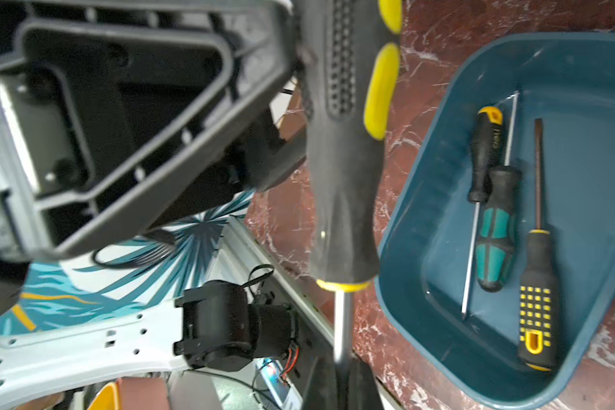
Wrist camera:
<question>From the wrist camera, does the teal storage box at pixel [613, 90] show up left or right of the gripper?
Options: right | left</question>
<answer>right</answer>
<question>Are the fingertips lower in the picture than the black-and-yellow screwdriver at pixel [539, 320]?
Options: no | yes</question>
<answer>yes</answer>
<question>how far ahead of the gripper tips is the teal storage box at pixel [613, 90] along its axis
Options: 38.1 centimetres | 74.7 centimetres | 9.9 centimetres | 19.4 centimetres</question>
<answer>19.4 centimetres</answer>
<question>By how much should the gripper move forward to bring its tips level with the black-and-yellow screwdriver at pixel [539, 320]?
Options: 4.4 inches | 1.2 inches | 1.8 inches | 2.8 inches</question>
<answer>4.4 inches</answer>
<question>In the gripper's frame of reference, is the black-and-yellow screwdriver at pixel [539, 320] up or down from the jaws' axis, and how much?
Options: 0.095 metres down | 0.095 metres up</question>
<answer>0.095 metres down</answer>
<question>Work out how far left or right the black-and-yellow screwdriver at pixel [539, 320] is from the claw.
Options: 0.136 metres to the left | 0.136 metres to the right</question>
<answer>0.136 metres to the right</answer>
